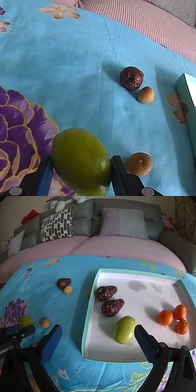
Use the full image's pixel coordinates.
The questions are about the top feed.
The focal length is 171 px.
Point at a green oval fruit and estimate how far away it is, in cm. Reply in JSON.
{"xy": [76, 155], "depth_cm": 10.1}
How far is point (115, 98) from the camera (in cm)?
21.4
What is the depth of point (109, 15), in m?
0.403
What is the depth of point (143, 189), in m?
0.077
